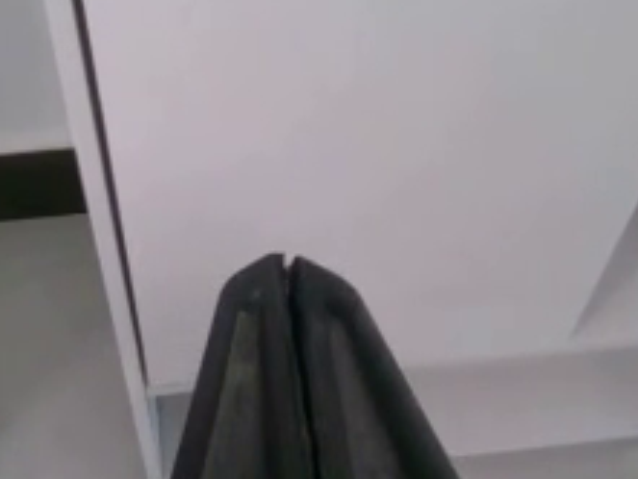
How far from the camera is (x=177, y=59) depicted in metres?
0.348

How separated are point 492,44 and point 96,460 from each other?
1.298 feet

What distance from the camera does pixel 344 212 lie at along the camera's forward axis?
16.89 inches

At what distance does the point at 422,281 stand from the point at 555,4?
162mm

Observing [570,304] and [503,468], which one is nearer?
[570,304]

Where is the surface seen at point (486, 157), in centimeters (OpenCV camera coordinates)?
(6.9, -3.4, 41.7)

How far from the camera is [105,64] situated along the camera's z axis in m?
0.343

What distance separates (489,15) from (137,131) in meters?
0.137

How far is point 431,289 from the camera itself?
1.595 feet

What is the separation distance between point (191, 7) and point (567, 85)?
0.508ft

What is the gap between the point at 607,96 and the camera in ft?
1.320

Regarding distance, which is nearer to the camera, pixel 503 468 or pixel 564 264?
pixel 564 264

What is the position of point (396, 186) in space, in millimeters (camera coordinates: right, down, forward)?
(32, -22, 422)

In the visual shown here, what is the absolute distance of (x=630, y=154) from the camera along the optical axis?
43.2 centimetres

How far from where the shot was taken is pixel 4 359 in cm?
65.8

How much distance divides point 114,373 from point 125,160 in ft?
1.036

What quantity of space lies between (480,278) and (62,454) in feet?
1.030

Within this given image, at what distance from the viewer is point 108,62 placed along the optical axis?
1.123 ft

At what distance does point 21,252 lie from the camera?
0.718m

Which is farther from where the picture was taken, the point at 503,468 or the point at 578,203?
the point at 503,468

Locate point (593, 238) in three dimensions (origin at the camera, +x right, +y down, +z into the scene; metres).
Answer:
(0.130, 0.001, 0.474)
